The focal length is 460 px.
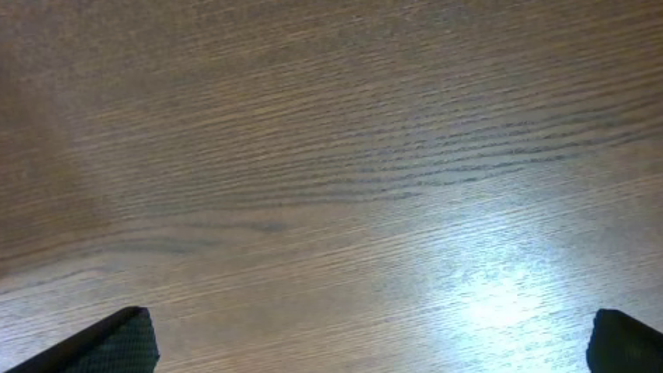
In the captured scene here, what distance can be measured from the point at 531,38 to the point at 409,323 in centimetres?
17.1

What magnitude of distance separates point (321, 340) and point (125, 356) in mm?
196

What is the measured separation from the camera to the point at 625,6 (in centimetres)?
20.5

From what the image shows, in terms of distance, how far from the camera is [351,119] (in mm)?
226

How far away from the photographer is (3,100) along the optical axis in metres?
0.22

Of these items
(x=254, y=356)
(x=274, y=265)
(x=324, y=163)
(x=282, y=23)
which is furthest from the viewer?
(x=254, y=356)

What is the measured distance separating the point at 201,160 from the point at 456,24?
0.467ft

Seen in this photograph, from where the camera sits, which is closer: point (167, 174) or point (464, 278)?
point (167, 174)

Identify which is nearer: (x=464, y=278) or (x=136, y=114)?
(x=136, y=114)

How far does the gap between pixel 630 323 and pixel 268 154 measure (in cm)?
18.0

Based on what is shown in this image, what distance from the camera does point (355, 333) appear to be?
272 millimetres

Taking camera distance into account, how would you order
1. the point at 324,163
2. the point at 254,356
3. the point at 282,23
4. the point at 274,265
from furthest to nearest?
the point at 254,356, the point at 274,265, the point at 324,163, the point at 282,23

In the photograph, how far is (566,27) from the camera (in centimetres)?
20.9

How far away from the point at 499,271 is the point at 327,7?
0.564 feet

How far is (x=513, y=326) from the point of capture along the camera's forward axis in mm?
271

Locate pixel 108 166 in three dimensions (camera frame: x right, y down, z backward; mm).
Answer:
(-111, -10, -236)

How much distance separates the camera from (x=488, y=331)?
27.2 cm

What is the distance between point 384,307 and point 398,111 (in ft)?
0.38

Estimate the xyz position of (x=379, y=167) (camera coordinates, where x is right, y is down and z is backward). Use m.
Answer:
(0.025, -0.010, -0.235)

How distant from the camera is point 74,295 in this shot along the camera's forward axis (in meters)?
0.26

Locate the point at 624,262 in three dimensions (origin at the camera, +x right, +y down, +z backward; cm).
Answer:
(17.3, 4.5, -25.6)

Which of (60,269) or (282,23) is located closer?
(282,23)

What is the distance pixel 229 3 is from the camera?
0.21m
